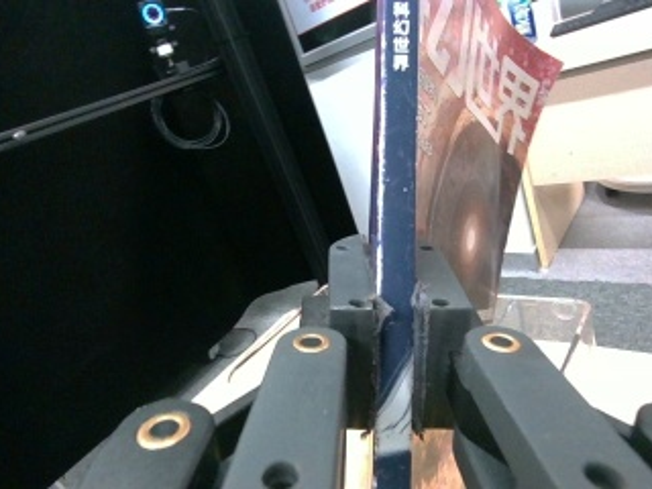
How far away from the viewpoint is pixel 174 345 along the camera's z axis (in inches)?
59.69

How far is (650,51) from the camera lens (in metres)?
1.041

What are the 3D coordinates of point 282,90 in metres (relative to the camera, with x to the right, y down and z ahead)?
(-0.153, -0.546, 1.576)

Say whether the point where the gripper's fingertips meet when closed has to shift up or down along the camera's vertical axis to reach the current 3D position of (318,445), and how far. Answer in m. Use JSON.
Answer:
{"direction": "down", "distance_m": 0.018}

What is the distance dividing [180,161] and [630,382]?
143.7 cm

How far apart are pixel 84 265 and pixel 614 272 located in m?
1.633

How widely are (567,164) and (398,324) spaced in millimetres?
1442

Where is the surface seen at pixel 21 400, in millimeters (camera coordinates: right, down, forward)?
(-803, 412, 1195)

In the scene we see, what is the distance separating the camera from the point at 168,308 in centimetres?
150.0

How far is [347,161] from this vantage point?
1.807m

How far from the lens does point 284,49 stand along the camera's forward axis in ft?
5.053

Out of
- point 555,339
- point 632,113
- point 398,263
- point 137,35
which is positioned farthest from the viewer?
point 137,35

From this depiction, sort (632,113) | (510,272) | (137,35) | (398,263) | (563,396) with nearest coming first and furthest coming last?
(563,396) < (398,263) < (632,113) < (137,35) < (510,272)

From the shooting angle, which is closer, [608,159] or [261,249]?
[608,159]

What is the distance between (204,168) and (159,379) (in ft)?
2.422

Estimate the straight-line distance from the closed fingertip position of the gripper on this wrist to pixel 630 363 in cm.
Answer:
39.4

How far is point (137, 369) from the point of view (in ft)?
4.677

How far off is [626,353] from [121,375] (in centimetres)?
137.8

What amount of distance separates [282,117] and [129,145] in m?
0.521

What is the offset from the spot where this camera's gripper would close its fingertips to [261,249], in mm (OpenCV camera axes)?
(-260, 13, 1623)

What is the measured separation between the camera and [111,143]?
135.9cm

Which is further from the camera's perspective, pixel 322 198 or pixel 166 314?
pixel 322 198

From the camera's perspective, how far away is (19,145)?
1173 mm

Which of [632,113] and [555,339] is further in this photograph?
[632,113]

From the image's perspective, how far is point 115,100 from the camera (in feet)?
4.362

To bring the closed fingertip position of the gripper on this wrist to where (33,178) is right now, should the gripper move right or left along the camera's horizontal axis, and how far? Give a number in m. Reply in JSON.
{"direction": "left", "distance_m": 0.795}

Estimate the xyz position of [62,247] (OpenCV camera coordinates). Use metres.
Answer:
(-0.737, 0.008, 1.264)
